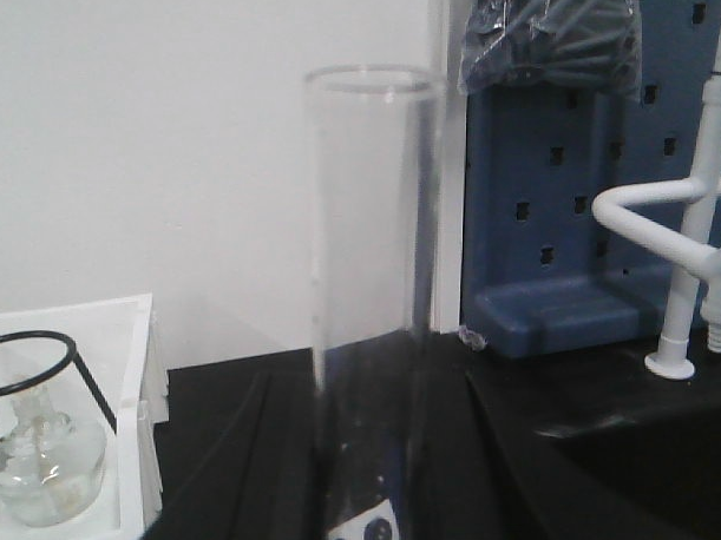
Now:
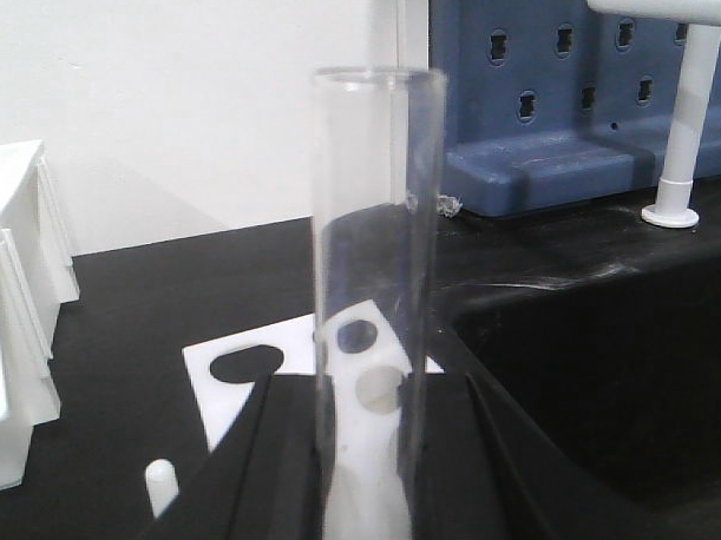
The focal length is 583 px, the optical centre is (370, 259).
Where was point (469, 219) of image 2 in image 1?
[492, 355]
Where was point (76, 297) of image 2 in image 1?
[167, 418]
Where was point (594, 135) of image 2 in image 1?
[606, 280]
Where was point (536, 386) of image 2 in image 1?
hidden
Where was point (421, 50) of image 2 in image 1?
[457, 211]
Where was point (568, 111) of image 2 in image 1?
[583, 260]
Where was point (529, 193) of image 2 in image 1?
[545, 341]
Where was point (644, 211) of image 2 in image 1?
[647, 359]
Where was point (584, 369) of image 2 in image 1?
hidden
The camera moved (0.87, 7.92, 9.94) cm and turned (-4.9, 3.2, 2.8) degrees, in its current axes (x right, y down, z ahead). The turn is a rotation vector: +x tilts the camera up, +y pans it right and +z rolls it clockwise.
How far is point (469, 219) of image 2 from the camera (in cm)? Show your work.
Match in image 1: (492, 355)
Lens distortion: small
With the camera's turn undone = (492, 355) rotated by (4.9, -3.2, -2.8) degrees = (461, 299)
Parallax in y = 299 - 219 = 80 px
Pixels from centre = 299 - 259 = 40 px
Depth = (focal length * move down - pixels from centre * move ahead) / parallax = (583 * 7.92 - 40 * 9.94) / 80 = (4617.36 - 397.6) / 80 = 4219.76 / 80 = 52.7 cm
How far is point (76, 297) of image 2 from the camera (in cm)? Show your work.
Match in image 1: (167, 418)
Lens distortion: small
With the camera's turn undone = (167, 418) rotated by (4.9, -3.2, -2.8) degrees = (141, 379)
Parallax in y = 379 - 297 = 82 px
Pixels from centre = 379 - 259 = 120 px
Depth = (focal length * move down - pixels from centre * move ahead) / parallax = (583 * 7.92 - 120 * 9.94) / 82 = (4617.36 - 1192.8) / 82 = 3424.56 / 82 = 41.8 cm
